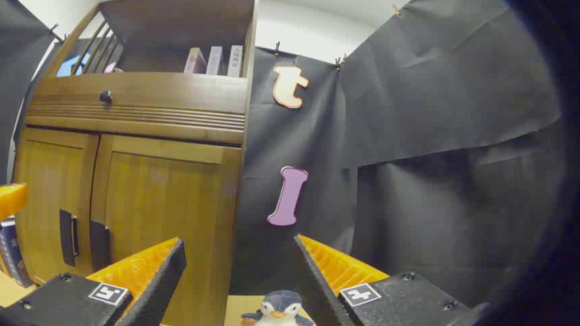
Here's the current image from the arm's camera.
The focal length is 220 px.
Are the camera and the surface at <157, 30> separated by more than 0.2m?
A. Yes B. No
A
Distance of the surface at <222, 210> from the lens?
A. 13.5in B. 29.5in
A
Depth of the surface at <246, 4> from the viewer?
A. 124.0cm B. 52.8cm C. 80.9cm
B
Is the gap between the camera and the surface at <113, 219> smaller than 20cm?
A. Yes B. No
B
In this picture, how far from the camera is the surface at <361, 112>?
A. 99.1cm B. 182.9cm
A
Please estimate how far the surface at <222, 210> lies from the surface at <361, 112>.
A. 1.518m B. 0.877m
B
